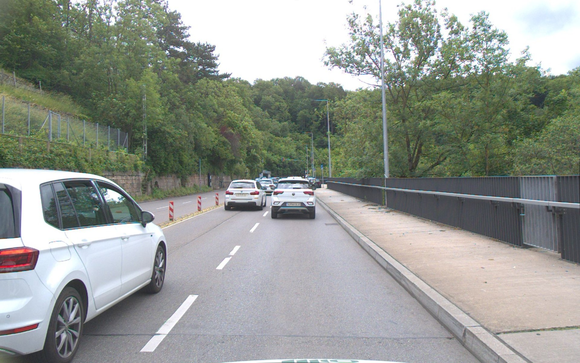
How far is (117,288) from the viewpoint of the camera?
503cm

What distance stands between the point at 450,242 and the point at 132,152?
113 ft

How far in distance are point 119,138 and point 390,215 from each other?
30.1 m

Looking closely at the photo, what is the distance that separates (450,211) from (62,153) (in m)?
19.4

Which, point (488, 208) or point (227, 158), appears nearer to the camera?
point (488, 208)

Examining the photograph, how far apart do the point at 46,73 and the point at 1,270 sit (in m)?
44.9

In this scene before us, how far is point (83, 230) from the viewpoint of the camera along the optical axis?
4460mm

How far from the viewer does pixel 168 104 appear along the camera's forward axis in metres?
50.5

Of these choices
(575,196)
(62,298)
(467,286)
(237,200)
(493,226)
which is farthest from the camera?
(237,200)

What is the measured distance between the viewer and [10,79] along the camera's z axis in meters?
37.2

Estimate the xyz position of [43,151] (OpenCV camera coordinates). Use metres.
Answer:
(-11.72, -1.21, 22.71)

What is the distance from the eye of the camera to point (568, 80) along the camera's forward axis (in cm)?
2203

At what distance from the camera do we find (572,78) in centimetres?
2204

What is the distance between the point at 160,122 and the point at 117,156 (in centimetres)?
936

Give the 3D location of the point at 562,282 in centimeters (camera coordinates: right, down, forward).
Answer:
(345, 128, 629)

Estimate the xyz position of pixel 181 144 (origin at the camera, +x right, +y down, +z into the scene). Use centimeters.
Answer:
(-1104, -320, 4739)

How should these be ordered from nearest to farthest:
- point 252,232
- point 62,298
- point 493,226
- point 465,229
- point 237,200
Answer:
point 62,298, point 493,226, point 465,229, point 252,232, point 237,200

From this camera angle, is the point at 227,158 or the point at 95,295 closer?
the point at 95,295

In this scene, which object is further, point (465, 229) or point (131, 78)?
point (131, 78)

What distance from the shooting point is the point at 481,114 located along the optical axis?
82.9 ft

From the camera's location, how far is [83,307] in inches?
164

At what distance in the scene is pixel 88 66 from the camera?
41556 mm

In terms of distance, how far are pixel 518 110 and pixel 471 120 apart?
7.30 ft
